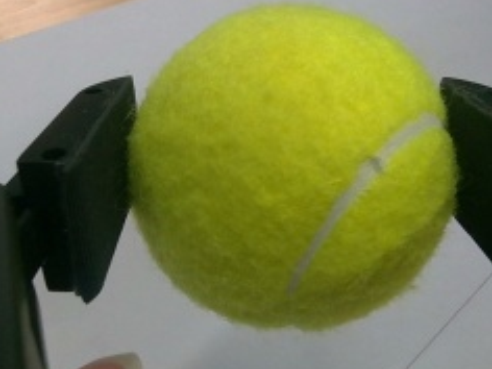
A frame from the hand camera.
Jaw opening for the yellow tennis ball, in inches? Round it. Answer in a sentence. A gripper closing on the yellow tennis ball needs an opening of about 3 in.
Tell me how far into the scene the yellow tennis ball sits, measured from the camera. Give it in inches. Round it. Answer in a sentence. The picture puts the yellow tennis ball at a depth of 3 in.
